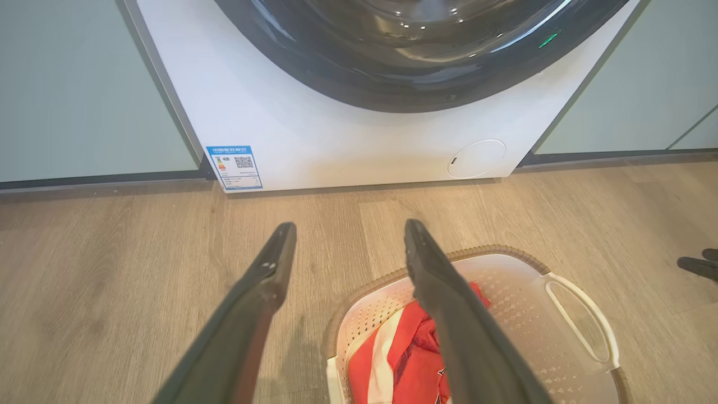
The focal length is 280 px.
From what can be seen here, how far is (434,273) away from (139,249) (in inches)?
22.22

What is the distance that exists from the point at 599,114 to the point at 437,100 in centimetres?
38.7

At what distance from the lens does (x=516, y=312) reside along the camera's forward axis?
0.383m

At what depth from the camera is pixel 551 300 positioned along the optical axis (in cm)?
33.4

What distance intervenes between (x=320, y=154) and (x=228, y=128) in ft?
0.473

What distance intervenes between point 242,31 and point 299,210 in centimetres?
33.3

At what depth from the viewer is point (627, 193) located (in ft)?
2.130

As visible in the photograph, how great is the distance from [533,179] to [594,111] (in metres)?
0.194

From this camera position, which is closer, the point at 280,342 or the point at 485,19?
the point at 485,19

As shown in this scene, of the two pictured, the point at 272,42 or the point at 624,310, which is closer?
the point at 272,42

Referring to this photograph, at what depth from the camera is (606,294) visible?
0.489m

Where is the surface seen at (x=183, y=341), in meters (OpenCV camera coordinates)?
(-0.253, 0.215, 0.390)

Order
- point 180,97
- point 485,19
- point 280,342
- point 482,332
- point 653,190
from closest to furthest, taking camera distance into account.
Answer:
point 482,332, point 485,19, point 180,97, point 280,342, point 653,190

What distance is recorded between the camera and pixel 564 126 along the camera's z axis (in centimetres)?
51.4

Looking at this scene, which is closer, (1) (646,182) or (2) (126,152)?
(2) (126,152)

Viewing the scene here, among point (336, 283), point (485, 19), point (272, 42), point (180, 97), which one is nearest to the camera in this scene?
point (272, 42)

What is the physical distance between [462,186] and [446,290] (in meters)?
0.580

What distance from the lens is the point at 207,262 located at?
18.25 inches

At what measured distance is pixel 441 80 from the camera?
1.107 feet

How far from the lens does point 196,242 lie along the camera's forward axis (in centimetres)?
48.3

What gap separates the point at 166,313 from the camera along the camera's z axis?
1.348ft

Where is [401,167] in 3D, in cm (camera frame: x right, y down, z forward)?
(8.3, -5.1, 52.2)

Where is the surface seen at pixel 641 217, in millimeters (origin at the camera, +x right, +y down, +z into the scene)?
(654, 54, 605)
